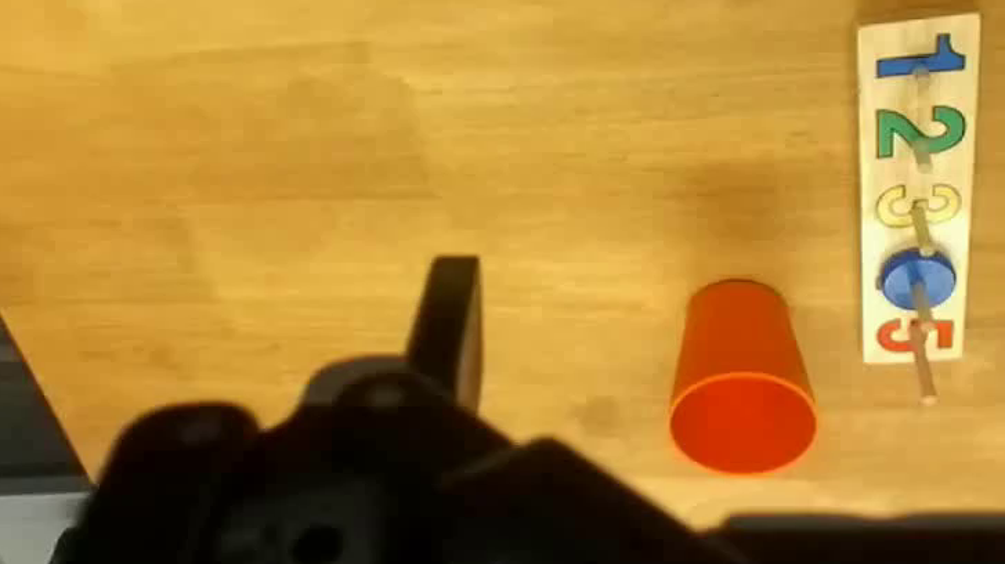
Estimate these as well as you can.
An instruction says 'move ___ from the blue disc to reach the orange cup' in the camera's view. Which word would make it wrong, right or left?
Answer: right
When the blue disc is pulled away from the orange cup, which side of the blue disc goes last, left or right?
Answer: left
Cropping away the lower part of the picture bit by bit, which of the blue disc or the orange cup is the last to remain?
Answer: the blue disc
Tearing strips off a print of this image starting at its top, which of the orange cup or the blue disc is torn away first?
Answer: the blue disc
